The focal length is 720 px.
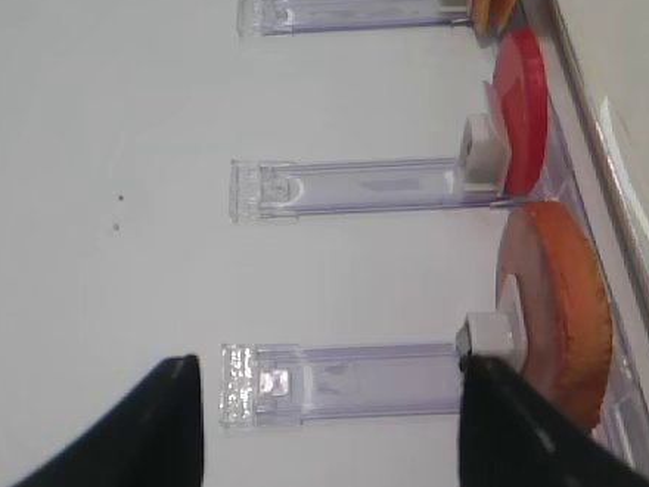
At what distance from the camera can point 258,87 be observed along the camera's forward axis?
0.443 m

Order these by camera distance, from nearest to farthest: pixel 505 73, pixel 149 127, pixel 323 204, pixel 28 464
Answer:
pixel 28 464, pixel 505 73, pixel 323 204, pixel 149 127

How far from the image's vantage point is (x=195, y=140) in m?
0.421

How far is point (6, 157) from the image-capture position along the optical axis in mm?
419

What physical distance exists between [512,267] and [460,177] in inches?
4.22

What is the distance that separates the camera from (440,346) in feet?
1.124

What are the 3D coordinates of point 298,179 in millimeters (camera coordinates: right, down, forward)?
(-14, -36, 402)

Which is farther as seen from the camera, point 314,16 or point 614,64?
point 314,16

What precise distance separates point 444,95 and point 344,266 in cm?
13.6

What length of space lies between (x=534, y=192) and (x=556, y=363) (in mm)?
159

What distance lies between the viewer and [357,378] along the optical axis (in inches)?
13.21

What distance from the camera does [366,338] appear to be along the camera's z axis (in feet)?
1.136

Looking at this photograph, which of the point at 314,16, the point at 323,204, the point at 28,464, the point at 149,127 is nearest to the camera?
the point at 28,464

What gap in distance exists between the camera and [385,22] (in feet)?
1.552

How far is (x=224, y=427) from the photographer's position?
32.5cm

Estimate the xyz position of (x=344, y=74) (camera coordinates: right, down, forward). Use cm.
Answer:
(1.2, -10.6, 44.7)

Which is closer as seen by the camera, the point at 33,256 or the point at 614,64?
the point at 33,256

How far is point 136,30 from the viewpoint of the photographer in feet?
1.567

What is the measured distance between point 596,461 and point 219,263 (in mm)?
301

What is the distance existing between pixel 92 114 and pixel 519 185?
25.4cm

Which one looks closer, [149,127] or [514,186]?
[514,186]

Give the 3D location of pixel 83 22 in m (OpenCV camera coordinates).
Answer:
(-0.162, -0.148, 0.483)

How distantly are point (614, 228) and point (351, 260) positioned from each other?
13.7cm
